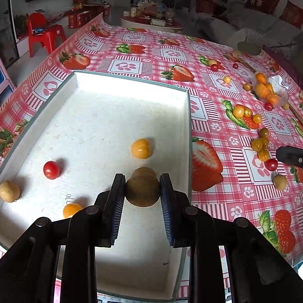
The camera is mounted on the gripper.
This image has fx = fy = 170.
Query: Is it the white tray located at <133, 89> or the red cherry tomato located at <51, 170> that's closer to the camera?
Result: The red cherry tomato, it seems.
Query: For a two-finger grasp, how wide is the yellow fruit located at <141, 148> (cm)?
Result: 2.5 cm
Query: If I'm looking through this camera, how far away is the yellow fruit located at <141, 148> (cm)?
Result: 19.4 cm from the camera.
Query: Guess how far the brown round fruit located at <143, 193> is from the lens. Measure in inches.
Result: It's 4.2 in away.
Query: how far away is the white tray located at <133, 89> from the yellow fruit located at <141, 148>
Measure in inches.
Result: approx 5.1 in
